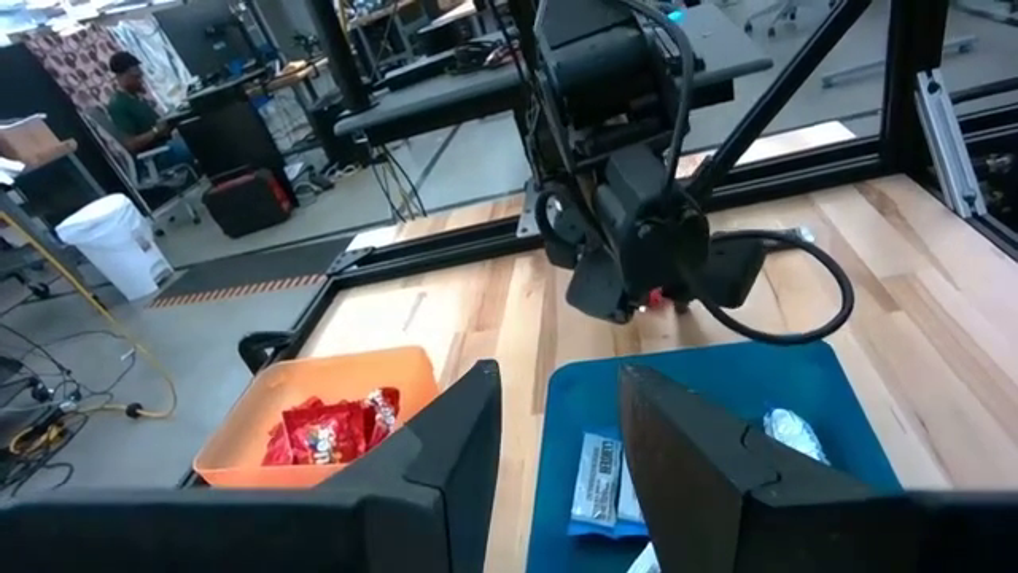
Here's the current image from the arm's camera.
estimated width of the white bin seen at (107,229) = 42.1 cm
